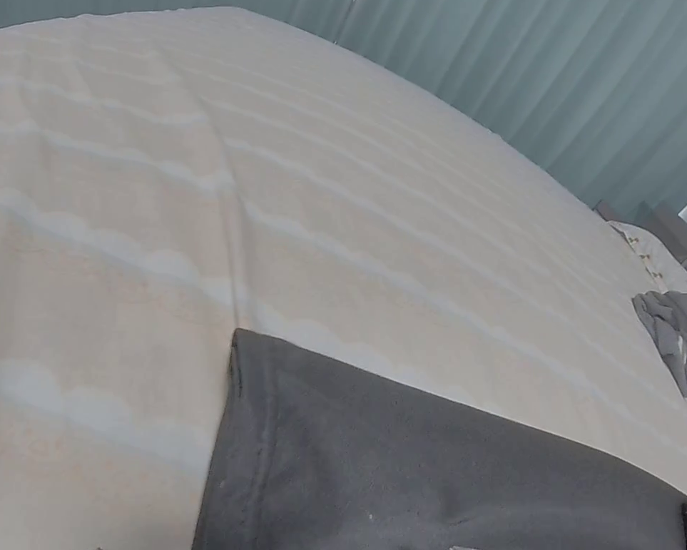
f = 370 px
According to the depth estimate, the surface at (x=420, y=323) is 217 mm from the camera.
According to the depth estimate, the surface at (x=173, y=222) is 175 mm from the camera.
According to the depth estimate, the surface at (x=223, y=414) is 118 mm from the camera.
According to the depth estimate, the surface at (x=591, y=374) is 303 mm from the camera.
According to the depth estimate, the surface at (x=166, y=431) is 102 mm from the camera.
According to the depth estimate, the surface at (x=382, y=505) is 117 mm from the camera.
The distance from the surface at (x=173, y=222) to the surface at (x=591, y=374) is 351 mm.
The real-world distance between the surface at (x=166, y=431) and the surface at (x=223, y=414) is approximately 22 mm.
